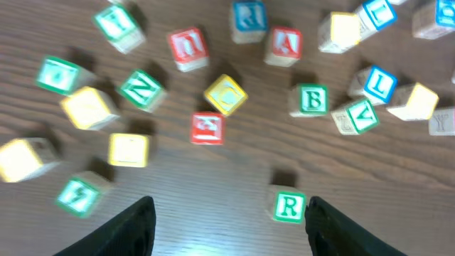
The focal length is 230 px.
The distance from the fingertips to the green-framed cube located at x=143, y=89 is 0.16 m.
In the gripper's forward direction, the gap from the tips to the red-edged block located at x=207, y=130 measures 0.13 m.
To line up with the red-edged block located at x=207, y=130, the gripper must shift left.
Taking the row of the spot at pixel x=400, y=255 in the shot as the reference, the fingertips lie above it.
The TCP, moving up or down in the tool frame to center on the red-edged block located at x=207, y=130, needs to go 0.03 m down.
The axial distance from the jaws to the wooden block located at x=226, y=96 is 0.15 m.
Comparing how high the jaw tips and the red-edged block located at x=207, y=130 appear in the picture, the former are lower.
